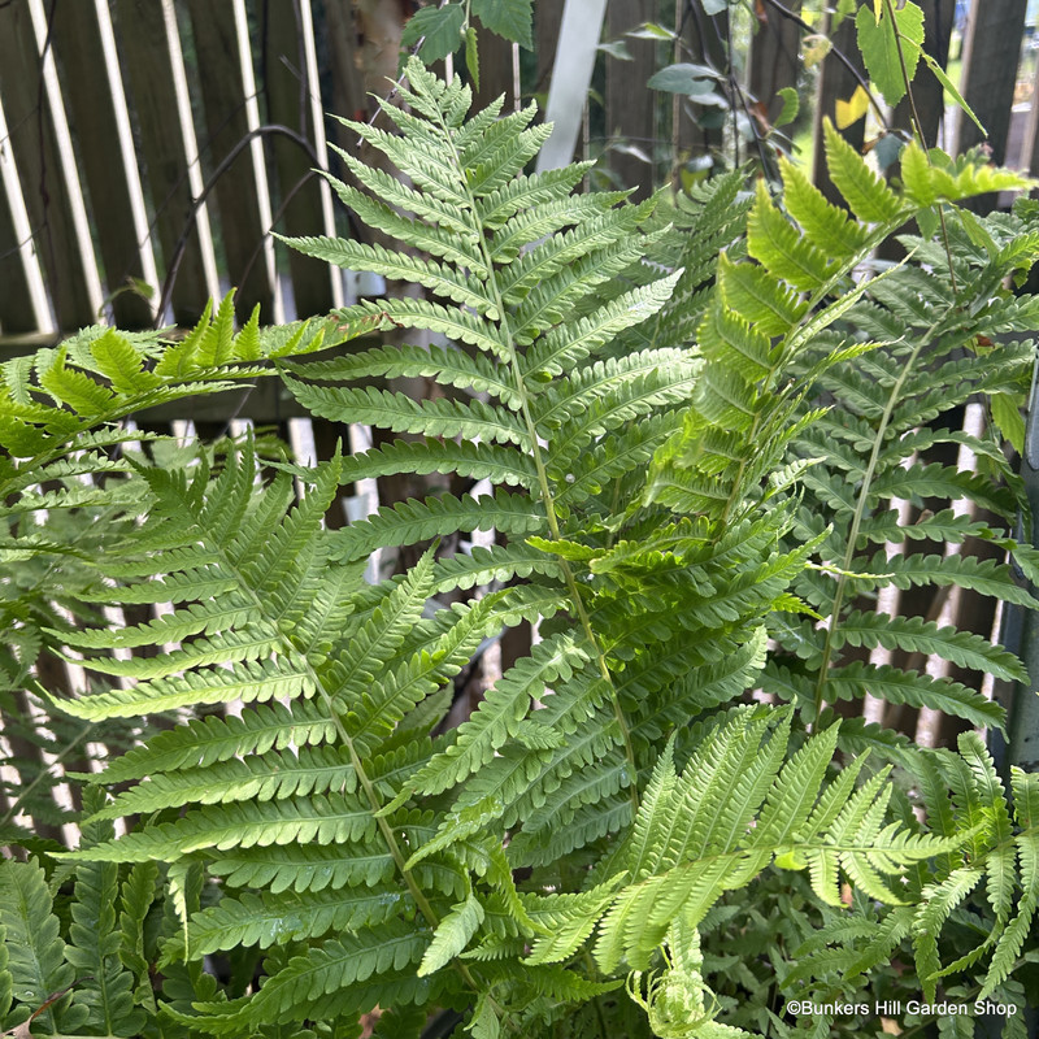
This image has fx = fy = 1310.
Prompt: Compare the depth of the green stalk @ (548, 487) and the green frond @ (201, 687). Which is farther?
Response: the green stalk

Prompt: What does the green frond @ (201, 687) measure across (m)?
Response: 0.03 metres

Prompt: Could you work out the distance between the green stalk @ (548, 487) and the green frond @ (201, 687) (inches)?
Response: 11 inches

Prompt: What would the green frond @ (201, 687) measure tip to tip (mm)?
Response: 142 millimetres

